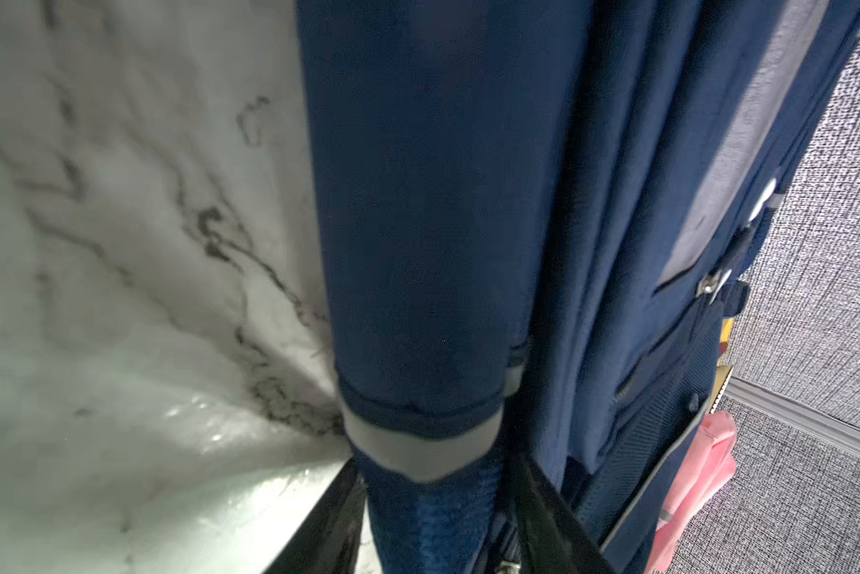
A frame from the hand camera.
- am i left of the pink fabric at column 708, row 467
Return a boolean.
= True
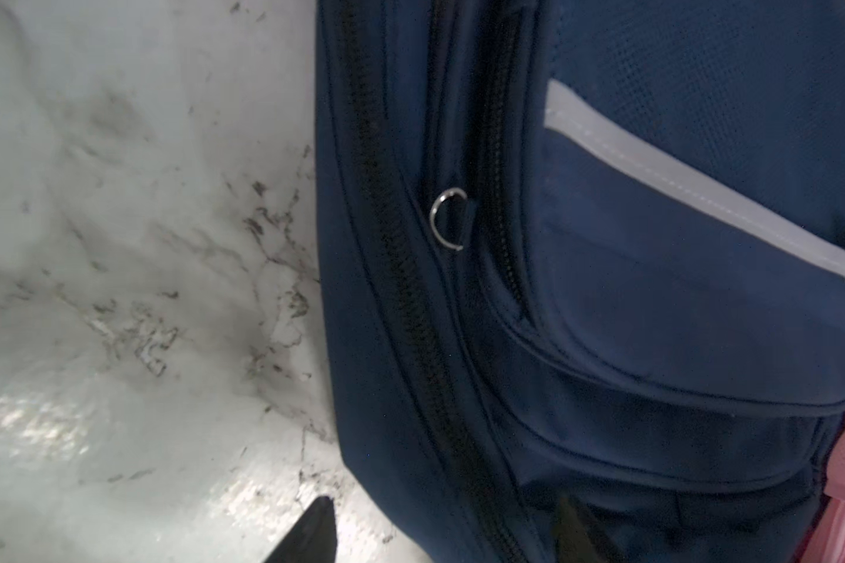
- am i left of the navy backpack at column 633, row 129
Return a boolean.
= True
